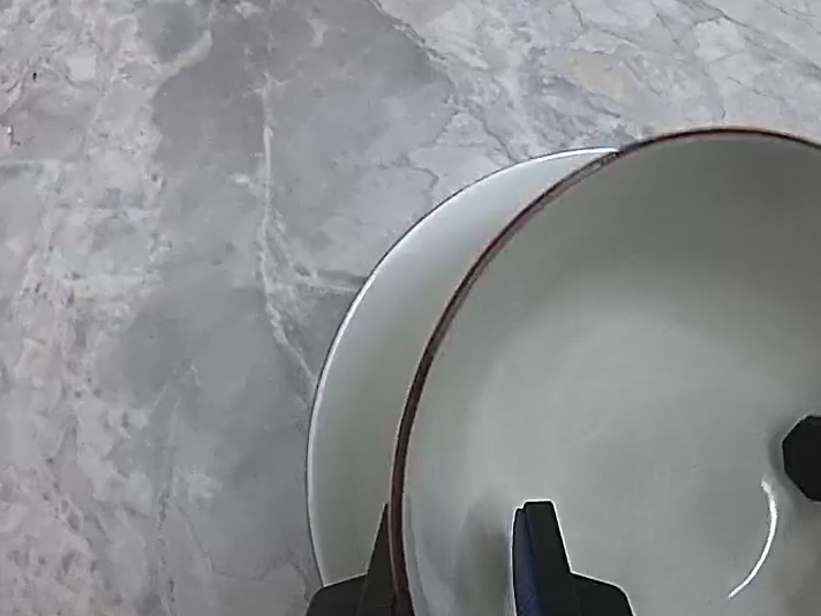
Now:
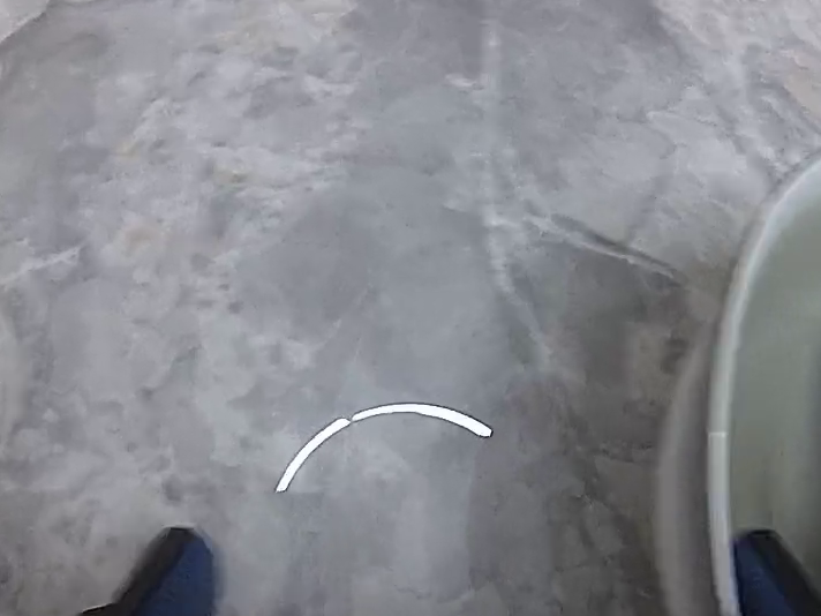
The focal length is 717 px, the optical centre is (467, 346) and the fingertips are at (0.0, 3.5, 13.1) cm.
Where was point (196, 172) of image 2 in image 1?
[63, 302]
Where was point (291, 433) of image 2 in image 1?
[140, 473]
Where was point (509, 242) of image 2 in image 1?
[283, 303]
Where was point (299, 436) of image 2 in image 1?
[145, 474]
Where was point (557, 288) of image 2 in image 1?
[324, 333]
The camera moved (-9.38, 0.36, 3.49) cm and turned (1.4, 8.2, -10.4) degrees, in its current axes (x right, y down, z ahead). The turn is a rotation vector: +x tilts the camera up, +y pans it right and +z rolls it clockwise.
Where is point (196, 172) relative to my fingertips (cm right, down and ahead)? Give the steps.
In image 1: (63, 302)
Lens distortion: too large to triangulate
Estimated depth ≈ 15.2 cm
Right of the camera ≈ -6.2 cm
Down from the camera ≈ -4.0 cm
Offset = (right, down, depth) - fingertips = (-6.2, -4.0, 15.2) - (0.0, 3.5, 13.1) = (-6.2, -7.5, 2.1) cm
Between the fingers? no
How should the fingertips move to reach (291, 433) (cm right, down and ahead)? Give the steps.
In image 1: (140, 473)
Lens distortion: too large to triangulate
Estimated depth ≈ 14.3 cm
Right of the camera = (x - centre x) * depth / focal length = (291 - 467) * 14.3 / 717 = -3.5 cm
Down from the camera = (y - centre y) * depth / focal length = (433 - 346) * 14.3 / 717 = 1.7 cm
Offset = (right, down, depth) - fingertips = (-3.5, 1.7, 14.3) - (0.0, 3.5, 13.1) = (-3.5, -1.8, 1.2) cm
Between the fingers? no
